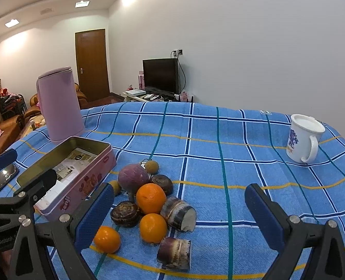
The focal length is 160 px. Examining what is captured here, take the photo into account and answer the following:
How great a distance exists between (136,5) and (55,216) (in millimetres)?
3278

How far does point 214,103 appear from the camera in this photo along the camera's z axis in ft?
5.42

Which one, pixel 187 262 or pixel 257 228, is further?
pixel 257 228

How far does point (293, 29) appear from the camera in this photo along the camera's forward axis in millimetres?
720

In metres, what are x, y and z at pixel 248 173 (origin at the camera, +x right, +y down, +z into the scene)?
(0.150, 0.068, 0.284)

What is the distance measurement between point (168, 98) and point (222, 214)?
1759mm

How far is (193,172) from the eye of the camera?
0.969ft

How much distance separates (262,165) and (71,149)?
0.47 metres

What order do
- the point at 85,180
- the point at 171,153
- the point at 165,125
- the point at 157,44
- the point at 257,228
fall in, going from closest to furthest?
the point at 257,228 < the point at 85,180 < the point at 171,153 < the point at 165,125 < the point at 157,44

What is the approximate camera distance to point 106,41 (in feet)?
11.70

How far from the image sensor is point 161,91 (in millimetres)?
2101

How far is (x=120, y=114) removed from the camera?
0.49 meters

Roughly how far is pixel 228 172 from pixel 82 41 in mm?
4708

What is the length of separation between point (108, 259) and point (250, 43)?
1.57 m

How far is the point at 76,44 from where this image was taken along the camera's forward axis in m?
3.07

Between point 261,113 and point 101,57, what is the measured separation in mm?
4574

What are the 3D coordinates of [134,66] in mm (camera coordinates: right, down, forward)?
(-753, -1426, 2762)

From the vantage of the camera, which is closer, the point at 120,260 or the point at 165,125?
the point at 120,260

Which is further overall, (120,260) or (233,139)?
(233,139)

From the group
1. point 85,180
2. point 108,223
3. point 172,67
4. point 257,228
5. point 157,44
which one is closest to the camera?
point 257,228

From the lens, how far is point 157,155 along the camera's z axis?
359 mm

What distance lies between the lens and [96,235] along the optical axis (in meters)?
0.15

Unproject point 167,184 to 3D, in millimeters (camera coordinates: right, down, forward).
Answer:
(-8, 73, 250)
